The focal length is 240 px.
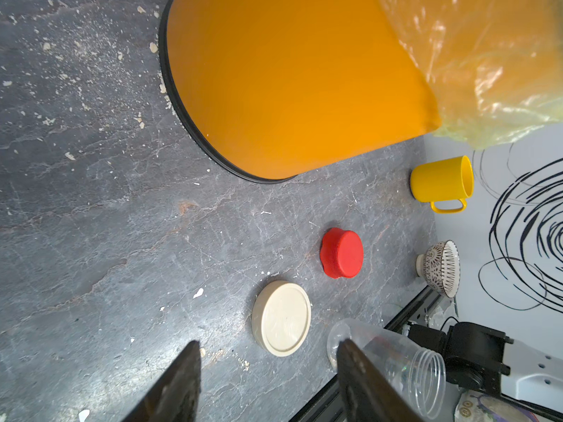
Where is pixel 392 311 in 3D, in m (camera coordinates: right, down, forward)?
(0.218, 0.185, 0.475)

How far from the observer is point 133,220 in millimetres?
203

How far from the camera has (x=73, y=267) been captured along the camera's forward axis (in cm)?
17.4

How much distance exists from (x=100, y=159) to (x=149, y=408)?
0.197 m

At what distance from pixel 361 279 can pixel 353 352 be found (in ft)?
1.176

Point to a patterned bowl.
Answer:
(441, 270)

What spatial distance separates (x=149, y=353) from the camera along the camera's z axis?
0.667ft

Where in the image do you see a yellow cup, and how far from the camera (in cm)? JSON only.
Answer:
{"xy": [441, 183], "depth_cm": 50.4}

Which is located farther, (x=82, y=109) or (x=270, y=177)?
(x=270, y=177)

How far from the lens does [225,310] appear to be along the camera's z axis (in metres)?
0.252

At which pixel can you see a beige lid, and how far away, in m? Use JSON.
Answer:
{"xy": [281, 317], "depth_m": 0.278}

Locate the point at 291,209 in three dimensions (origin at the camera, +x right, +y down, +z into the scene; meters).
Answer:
(0.013, -0.002, 0.325)

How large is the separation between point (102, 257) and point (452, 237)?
781 mm

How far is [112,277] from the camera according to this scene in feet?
0.623

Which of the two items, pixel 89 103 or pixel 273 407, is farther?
pixel 273 407

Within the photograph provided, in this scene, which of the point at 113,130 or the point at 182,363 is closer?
the point at 182,363

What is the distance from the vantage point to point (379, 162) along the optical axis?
18.95 inches

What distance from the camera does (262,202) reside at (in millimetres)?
294

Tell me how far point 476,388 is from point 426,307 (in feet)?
0.612

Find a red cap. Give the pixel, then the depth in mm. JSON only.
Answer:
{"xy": [342, 253], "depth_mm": 340}

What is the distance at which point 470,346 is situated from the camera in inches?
15.18
